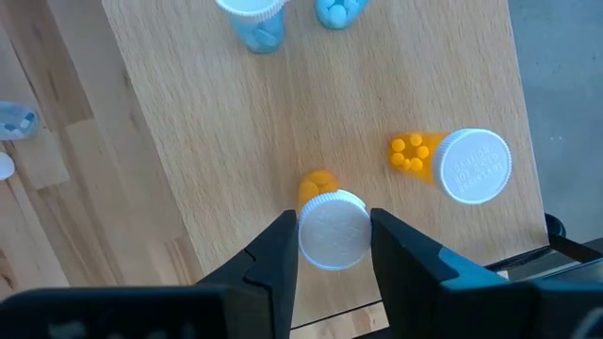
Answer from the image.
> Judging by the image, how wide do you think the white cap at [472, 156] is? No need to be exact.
3 cm
